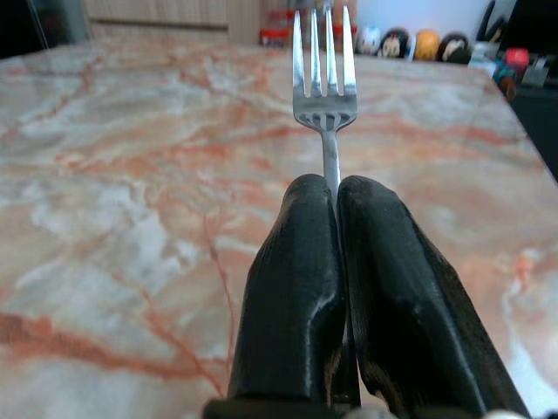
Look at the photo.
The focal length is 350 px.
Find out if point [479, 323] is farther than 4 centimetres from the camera yes
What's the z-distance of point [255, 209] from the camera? Maybe 27.3 centimetres.
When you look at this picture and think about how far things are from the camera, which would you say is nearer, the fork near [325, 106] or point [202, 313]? Looks like the fork near [325, 106].
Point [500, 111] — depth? Somewhere near 48.9 centimetres.
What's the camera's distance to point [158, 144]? Approximately 36.7 centimetres.
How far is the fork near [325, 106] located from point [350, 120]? ~1.0 centimetres
